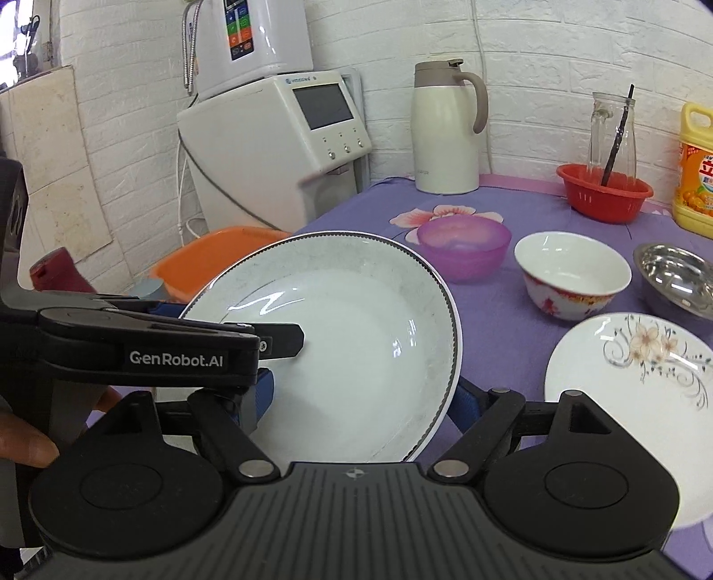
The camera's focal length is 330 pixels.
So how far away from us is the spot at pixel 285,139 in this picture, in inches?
23.3 in or so.
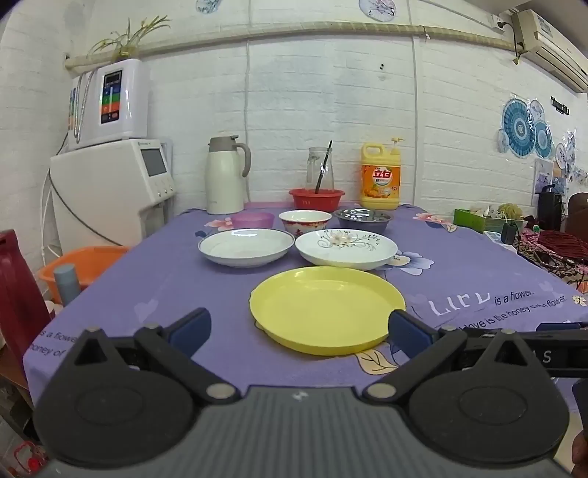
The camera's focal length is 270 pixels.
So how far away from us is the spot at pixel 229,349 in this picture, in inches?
10.0 in or so.
